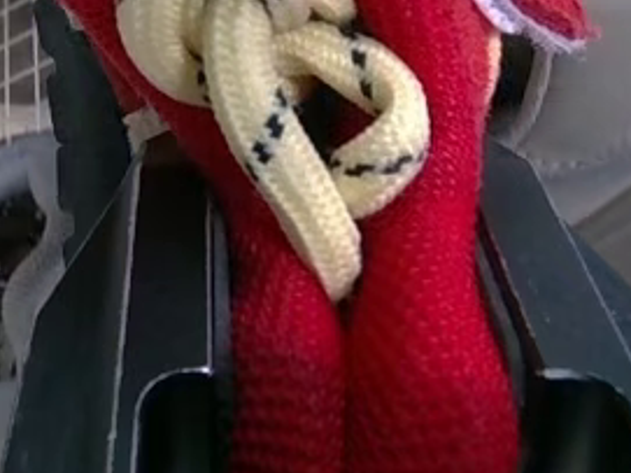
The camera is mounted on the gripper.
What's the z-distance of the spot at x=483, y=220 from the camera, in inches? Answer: roughly 2.8 inches
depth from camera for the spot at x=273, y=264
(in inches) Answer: roughly 2.5 inches
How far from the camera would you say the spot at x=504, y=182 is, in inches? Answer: roughly 2.9 inches
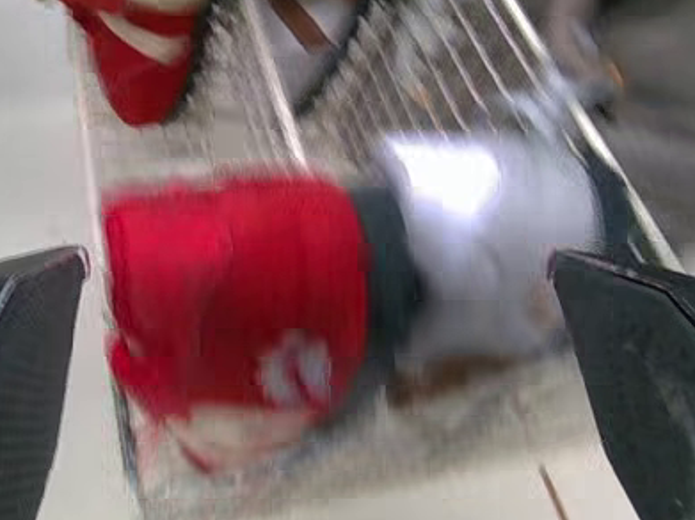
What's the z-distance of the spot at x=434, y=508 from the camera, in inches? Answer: roughly 11.2 inches
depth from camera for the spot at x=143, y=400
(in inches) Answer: roughly 6.3 inches
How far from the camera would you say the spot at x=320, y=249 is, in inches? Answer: roughly 6.3 inches
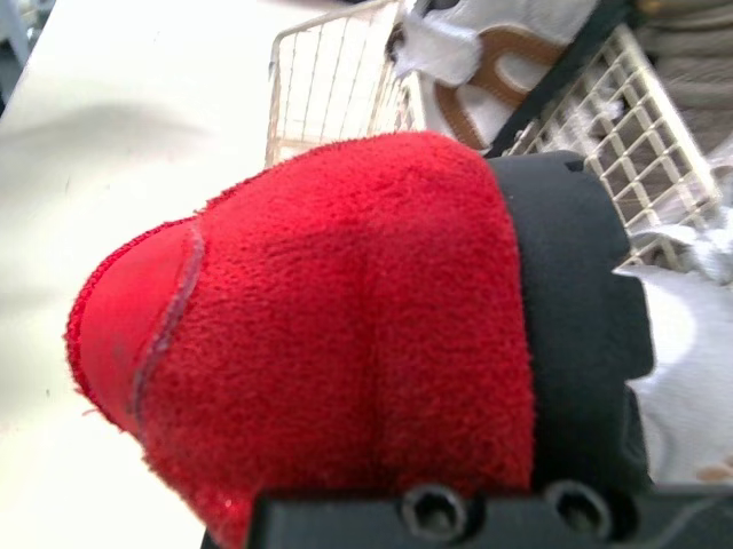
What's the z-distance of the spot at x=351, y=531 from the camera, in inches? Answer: roughly 2.0 inches
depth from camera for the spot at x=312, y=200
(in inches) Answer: roughly 2.5 inches
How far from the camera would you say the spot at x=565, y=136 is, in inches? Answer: roughly 7.7 inches
